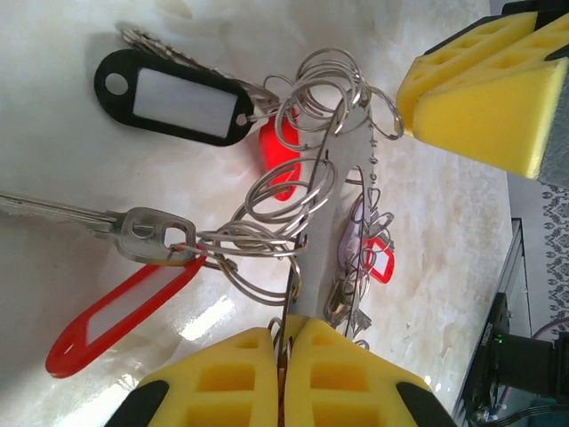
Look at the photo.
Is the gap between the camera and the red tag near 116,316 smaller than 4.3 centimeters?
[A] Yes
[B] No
[B]
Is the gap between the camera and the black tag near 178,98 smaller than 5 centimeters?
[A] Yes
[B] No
[B]
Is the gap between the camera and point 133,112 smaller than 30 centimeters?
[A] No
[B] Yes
[B]
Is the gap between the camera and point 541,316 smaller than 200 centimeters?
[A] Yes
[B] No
[A]
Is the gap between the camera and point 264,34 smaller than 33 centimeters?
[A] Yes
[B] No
[A]
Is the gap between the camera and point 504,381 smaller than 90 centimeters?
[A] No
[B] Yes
[B]
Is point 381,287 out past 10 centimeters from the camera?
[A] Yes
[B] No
[A]
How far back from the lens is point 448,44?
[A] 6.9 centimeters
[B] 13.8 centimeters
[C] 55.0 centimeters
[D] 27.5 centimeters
[B]
